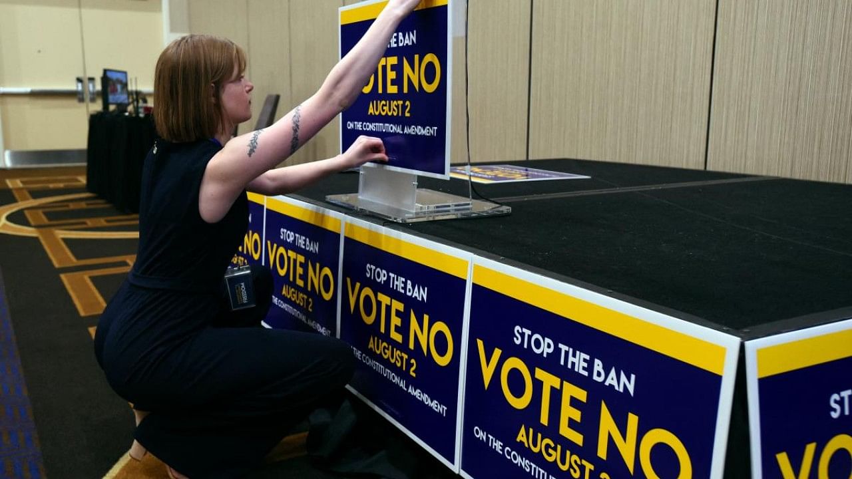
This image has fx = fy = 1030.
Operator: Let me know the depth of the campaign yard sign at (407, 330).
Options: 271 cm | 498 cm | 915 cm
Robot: 271 cm
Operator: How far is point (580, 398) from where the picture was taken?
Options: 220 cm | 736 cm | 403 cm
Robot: 220 cm
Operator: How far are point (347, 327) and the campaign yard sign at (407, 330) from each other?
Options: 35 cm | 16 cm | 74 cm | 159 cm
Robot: 35 cm
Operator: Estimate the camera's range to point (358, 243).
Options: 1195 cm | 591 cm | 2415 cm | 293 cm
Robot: 293 cm
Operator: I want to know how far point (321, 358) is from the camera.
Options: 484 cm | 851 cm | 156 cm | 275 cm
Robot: 275 cm
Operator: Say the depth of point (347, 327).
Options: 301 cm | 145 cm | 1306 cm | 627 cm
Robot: 301 cm
